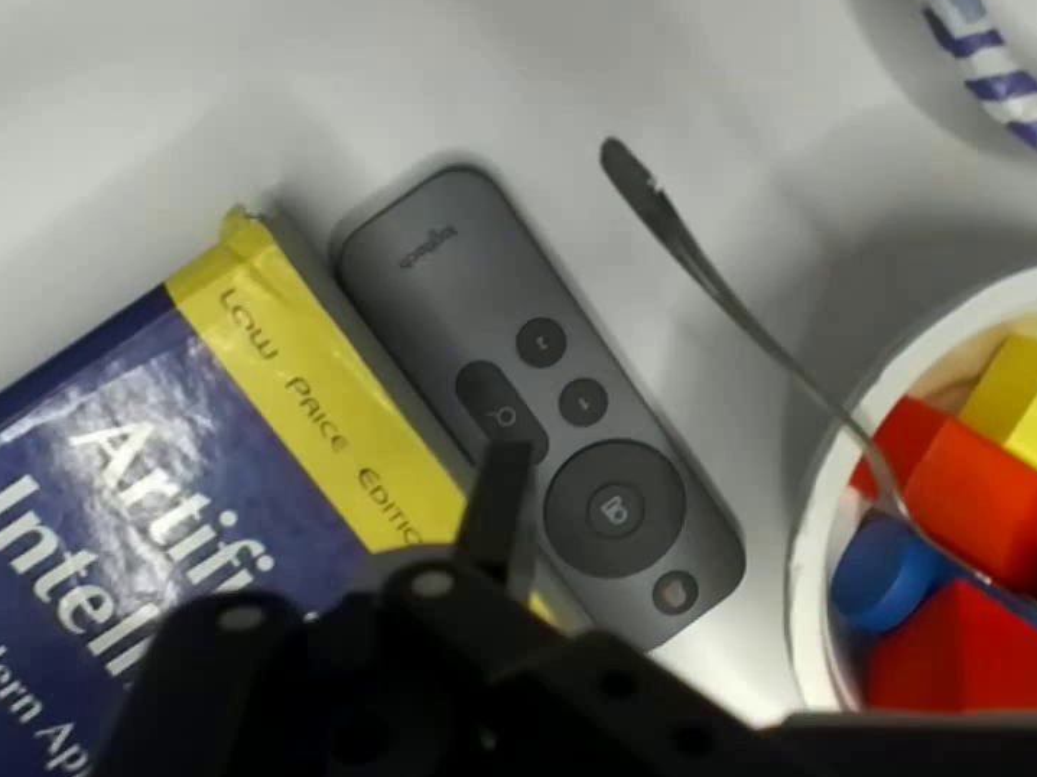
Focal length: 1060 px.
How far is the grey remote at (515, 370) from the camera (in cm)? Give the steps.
Actual span ≈ 14.2 cm
Endpoints: (394, 200), (695, 621)
Span in pixels = √((695 − 394)² + (621 − 200)²) = 518 px
Depth = focal length × actual span / span in pixels = 1060 × 14.2 / 518 = 29.1 cm
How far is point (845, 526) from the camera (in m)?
0.280
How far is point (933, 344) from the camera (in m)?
0.242
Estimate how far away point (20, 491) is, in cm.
22.2
